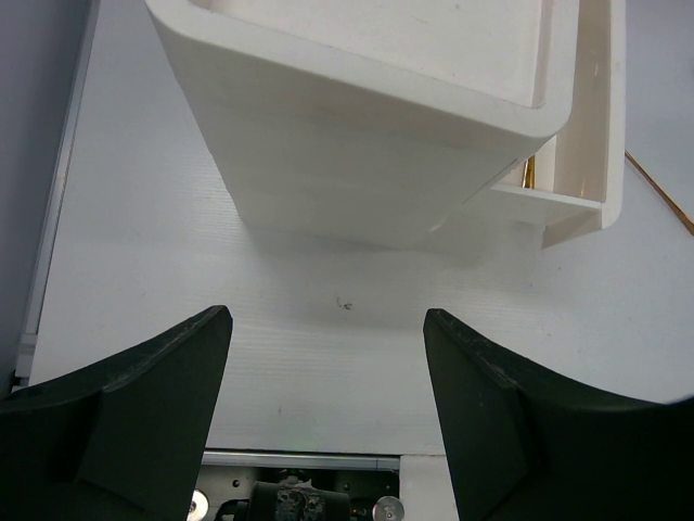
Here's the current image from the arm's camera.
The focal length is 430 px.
How far back from the lens is the point at [254, 145], in cm? No need to be exact.
Answer:
24 centimetres
Estimate how far from the lens the point at [689, 165] is. Measure in cm. No need to be exact.
Answer:
49 centimetres
Quick one: the point at [536, 88] or the point at [672, 262], which is farther out from the camera?
Answer:
the point at [672, 262]
Can you measure the point at [298, 159] to the point at [536, 88], in cm? No need to be exact.
Answer:
13 centimetres
How much distance separates the camera from the point at [298, 159], in cm? No need to be exact.
Answer:
25 centimetres
